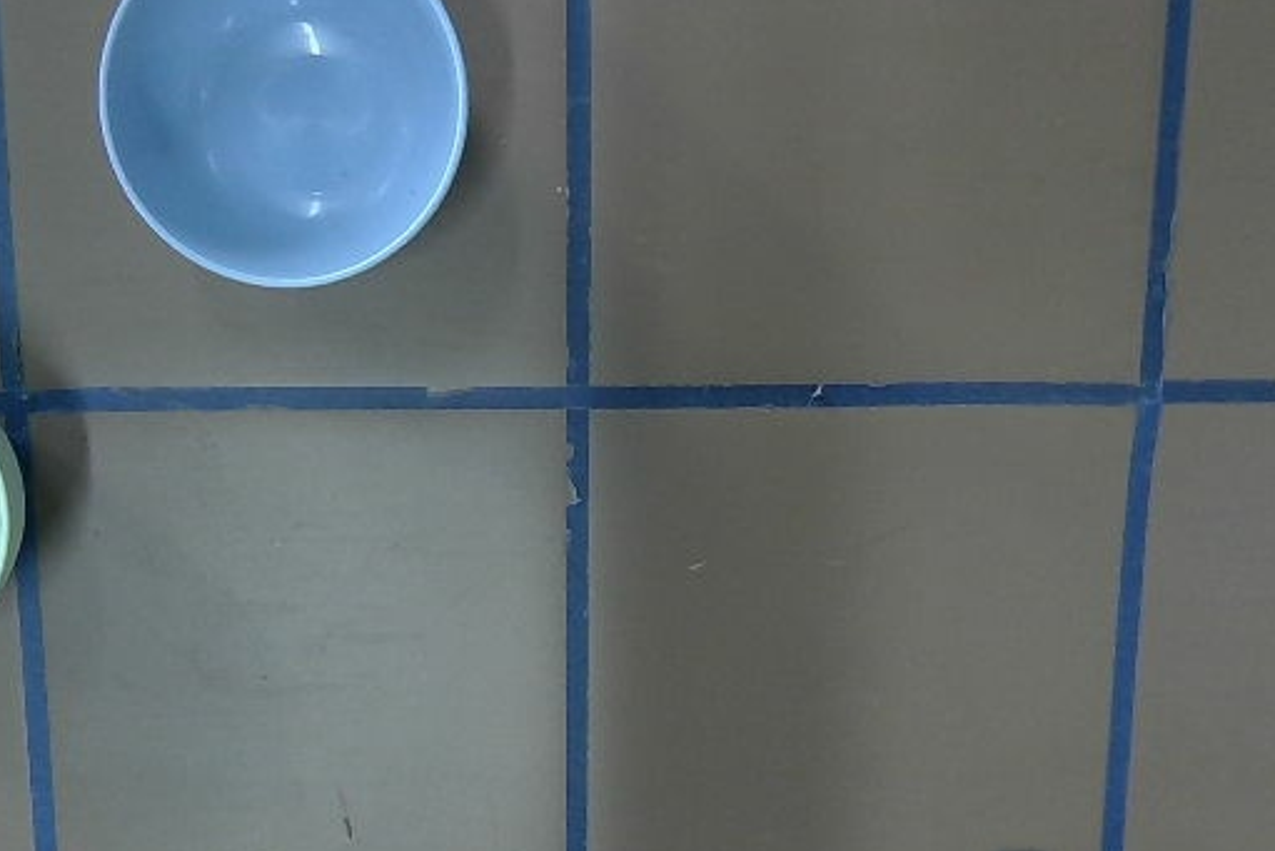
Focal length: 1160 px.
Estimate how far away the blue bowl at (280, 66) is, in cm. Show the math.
Physical size ≈ 13.3 cm
Edges: (101, 96), (465, 96)
Size in the image = 465 - 101 = 364 px
Distance from the camera = focal length * physical size / size in the image = 1160 * 13.3 / 364 = 42.4 cm
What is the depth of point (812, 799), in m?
0.517
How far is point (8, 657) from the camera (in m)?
0.513
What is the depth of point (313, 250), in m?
0.450
